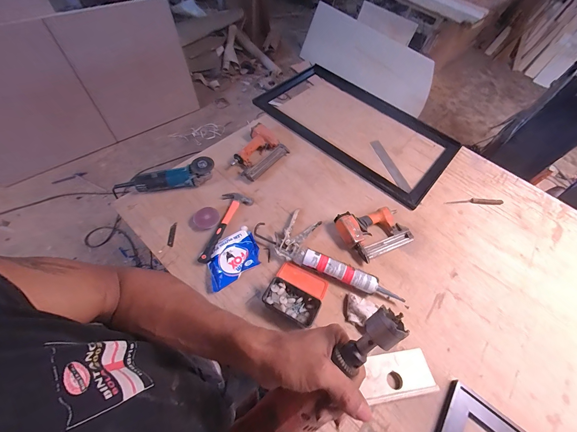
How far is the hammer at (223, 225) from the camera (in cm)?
81.8
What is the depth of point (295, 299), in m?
0.685
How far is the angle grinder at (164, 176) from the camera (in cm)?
83.4
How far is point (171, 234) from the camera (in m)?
0.799
